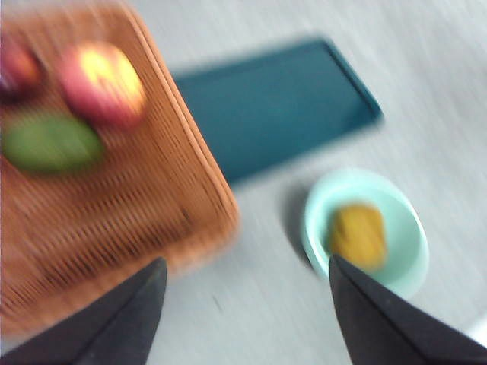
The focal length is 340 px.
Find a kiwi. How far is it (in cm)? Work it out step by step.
Pixel: (358, 236)
Edge pixels: (329, 237), (385, 237)
Size in pixels = 385 - 329 = 56 px
Physical size: about 5.3 cm
Distance from the camera = focal length * physical size / size in pixels = 340 * 5.3 / 56 = 32.2 cm
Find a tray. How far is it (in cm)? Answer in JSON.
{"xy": [274, 106], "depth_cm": 42.4}
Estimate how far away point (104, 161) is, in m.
0.338
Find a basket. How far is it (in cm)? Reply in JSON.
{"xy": [107, 191], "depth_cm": 32.7}
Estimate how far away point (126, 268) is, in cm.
26.4
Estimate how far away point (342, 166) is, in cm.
41.5
